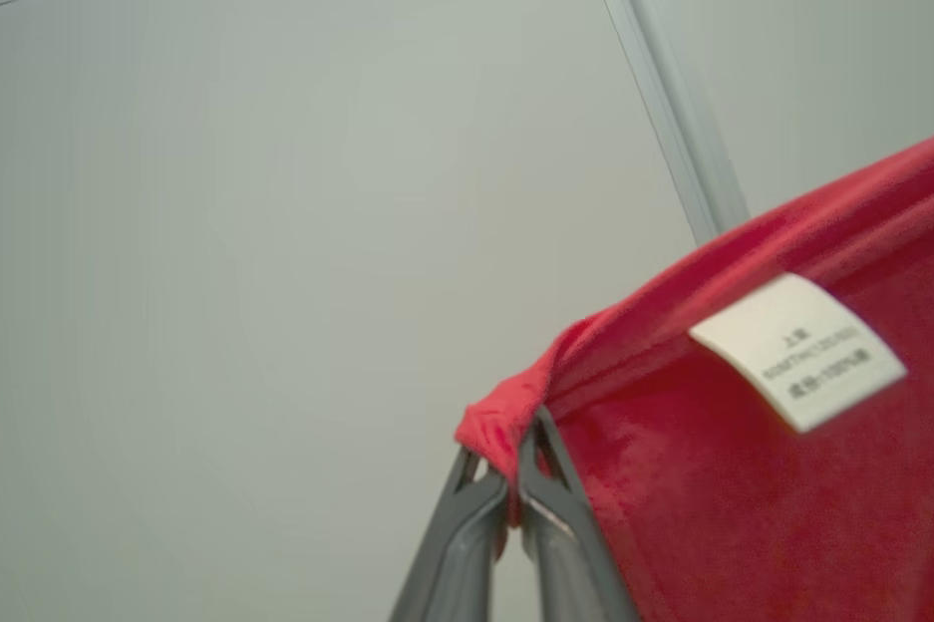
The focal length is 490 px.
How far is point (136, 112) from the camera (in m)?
0.393
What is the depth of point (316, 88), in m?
0.409
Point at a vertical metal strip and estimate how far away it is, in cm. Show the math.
Pixel: (687, 133)
Endpoints: (652, 122), (706, 102)
Span in the image = sqrt((706 - 652)^2 + (122 - 102)^2) = 58 px
Real span ≈ 5.7 cm
Distance from the camera = focal length * real span / span in the image = 490 * 5.7 / 58 = 48.2 cm
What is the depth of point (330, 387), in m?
0.427
